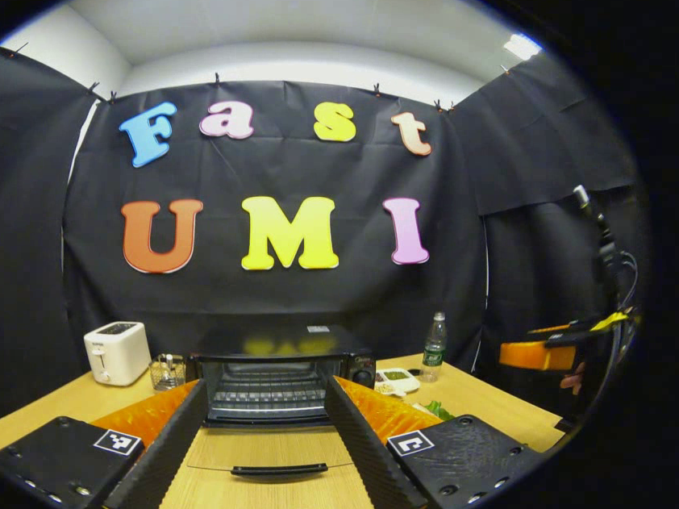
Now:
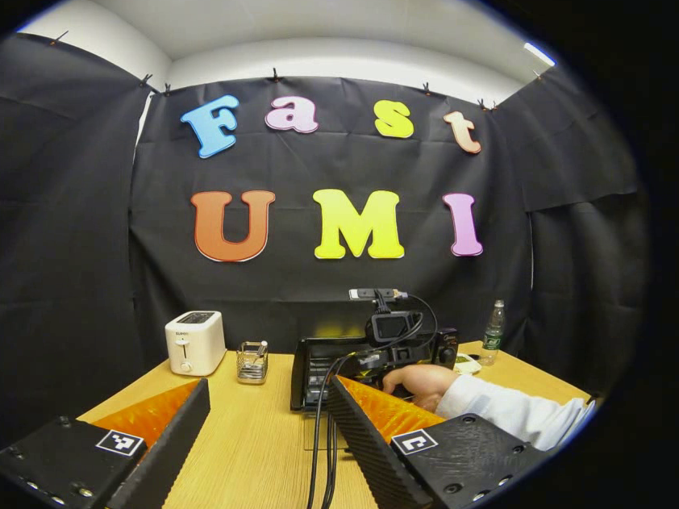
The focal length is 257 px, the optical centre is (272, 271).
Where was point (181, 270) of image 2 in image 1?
[110, 281]
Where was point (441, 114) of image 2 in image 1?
[389, 116]
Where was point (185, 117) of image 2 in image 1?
[123, 125]
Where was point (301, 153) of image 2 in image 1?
[233, 160]
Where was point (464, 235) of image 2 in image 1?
[406, 242]
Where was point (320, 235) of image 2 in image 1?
[248, 245]
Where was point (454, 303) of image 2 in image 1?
[397, 314]
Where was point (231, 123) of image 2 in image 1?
[166, 131]
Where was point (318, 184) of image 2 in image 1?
[249, 191]
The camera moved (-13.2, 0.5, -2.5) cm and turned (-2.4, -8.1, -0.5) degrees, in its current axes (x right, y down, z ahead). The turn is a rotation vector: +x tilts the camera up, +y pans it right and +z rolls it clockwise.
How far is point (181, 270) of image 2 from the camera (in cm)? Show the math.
Match in image 1: (110, 281)
Lens distortion: too large to triangulate
Depth by eye ≈ 90.1 cm
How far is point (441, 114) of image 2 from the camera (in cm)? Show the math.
Match in image 1: (389, 116)
Lens distortion: too large to triangulate
Depth by eye ≈ 78.4 cm
